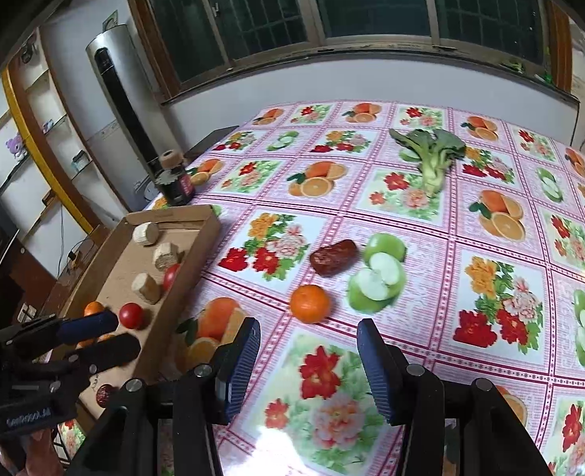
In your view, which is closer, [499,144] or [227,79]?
[499,144]

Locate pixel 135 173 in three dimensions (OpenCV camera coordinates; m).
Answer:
(-1.430, -0.619, 1.838)

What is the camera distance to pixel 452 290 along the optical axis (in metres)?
0.17

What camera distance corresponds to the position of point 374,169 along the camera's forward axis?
320mm

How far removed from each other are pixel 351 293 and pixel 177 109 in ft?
7.06

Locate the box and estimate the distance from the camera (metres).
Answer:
(181, 266), 0.230 metres

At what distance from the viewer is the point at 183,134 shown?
6.252ft

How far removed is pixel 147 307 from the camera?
0.803ft

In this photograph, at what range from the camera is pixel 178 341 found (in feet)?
0.69

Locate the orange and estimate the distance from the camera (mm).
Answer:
(309,304), 178 mm

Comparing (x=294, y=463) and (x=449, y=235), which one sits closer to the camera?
(x=294, y=463)

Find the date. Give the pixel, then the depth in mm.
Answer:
(333, 258), 206 mm

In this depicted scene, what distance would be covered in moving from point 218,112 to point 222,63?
38.1 cm

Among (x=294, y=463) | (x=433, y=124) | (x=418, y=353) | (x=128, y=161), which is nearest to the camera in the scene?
(x=294, y=463)

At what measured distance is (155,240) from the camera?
0.33m

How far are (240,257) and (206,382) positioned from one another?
20.3 cm

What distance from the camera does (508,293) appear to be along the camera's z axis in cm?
15.1

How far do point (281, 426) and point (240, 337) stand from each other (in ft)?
0.34

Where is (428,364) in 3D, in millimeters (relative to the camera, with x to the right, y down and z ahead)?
(99, 91, 141)

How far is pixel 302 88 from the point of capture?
1.20 metres
